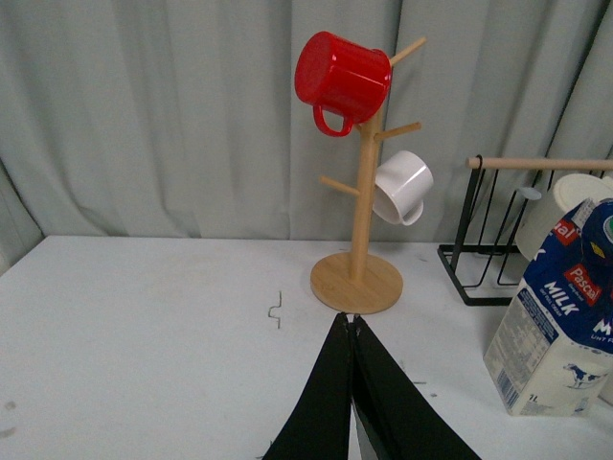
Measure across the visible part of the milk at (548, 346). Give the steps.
True span ≈ 16.9 cm
Edge pixels: (548, 235), (548, 415)
Span in the image = 415 - 235 = 180 px
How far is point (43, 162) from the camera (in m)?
0.522
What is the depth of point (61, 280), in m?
0.529
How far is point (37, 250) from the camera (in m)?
0.590
